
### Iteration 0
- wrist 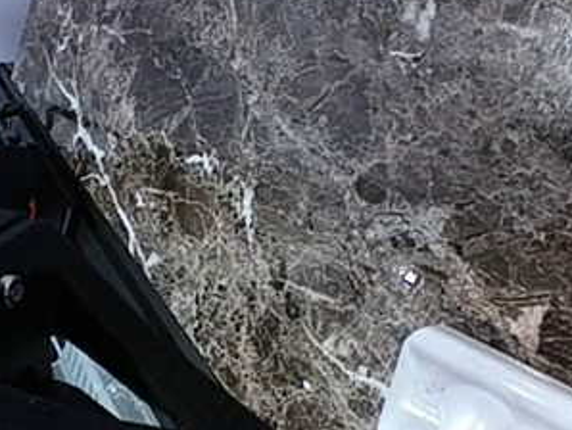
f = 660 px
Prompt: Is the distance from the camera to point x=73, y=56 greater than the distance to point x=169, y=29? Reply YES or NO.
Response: YES

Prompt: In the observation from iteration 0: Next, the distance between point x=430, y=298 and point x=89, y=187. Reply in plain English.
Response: ~30.3 cm

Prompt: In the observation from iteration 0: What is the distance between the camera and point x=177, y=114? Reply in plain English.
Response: Close to 37.0 cm.


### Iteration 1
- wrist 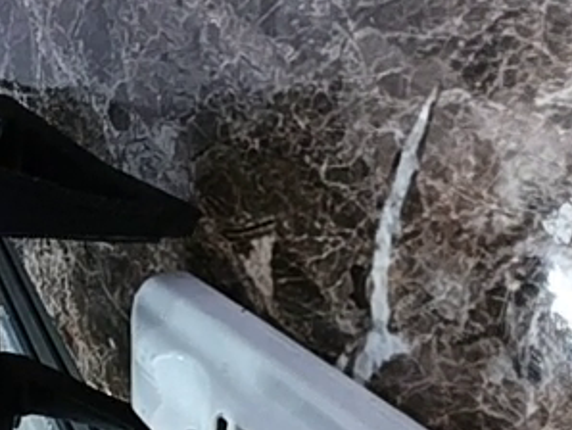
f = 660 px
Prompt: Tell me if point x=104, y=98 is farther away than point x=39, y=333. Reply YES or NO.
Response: NO

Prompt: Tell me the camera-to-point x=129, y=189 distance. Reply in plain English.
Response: 17.1 cm.

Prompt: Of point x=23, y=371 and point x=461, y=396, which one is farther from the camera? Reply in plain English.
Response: Point x=23, y=371 is more distant.

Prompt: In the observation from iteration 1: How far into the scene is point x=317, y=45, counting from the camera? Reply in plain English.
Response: Somewhere near 13.0 cm.

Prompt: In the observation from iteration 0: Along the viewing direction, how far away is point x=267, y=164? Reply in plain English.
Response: It's 30.5 cm away.

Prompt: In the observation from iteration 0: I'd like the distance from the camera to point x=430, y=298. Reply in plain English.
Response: Somewhere near 22.9 cm.

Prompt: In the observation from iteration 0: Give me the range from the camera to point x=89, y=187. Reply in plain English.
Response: It's about 45.8 cm away.

